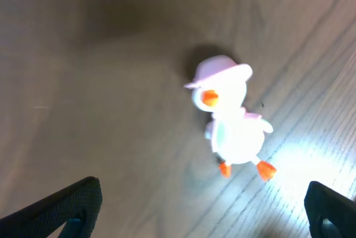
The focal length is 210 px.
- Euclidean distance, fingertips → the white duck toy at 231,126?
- Approximately 0.120 m.
